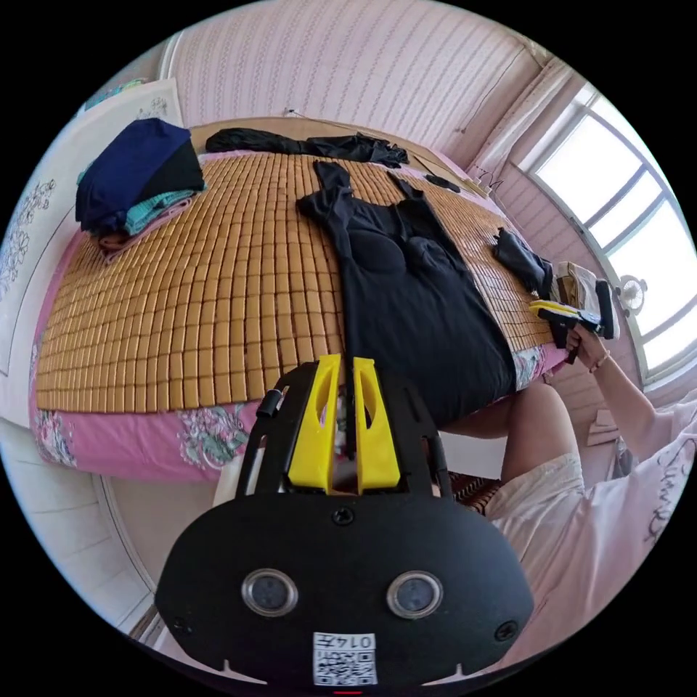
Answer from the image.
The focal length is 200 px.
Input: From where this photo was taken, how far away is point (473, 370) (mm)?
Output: Approx. 383 millimetres.
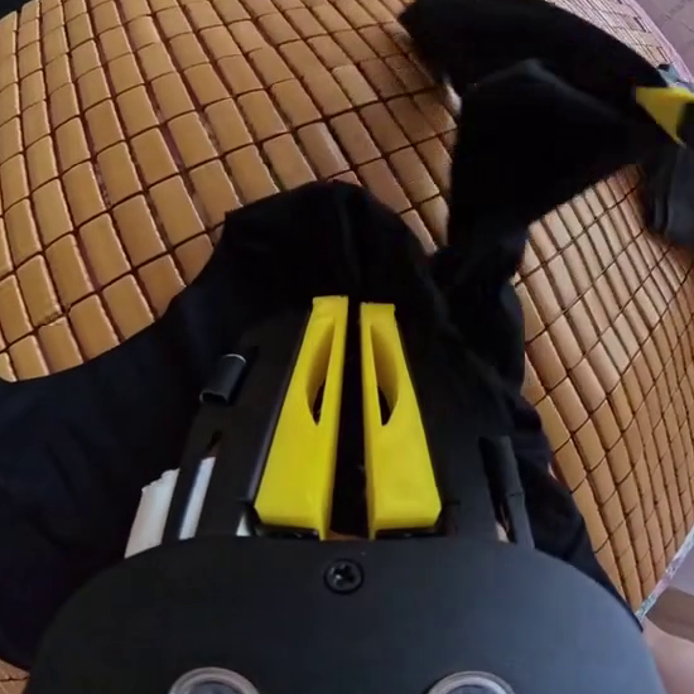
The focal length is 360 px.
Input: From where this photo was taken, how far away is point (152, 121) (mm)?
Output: Approx. 181 millimetres.
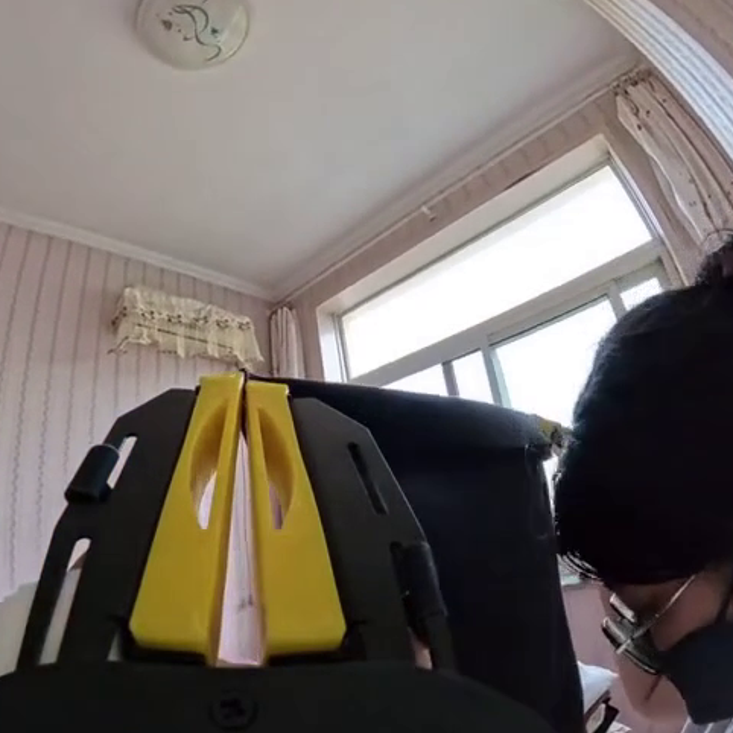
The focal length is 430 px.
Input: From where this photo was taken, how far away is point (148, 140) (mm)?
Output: Approx. 1899 millimetres.
